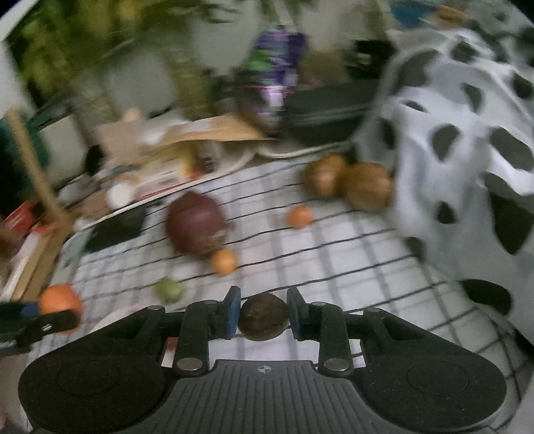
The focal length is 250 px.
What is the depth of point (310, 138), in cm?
35.5
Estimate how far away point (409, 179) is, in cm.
22.9
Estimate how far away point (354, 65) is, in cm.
40.4
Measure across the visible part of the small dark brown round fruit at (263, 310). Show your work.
Real span ≈ 2.7 cm
Endpoints: (263, 292), (263, 341)
Span in the image = 341 - 292 = 49 px
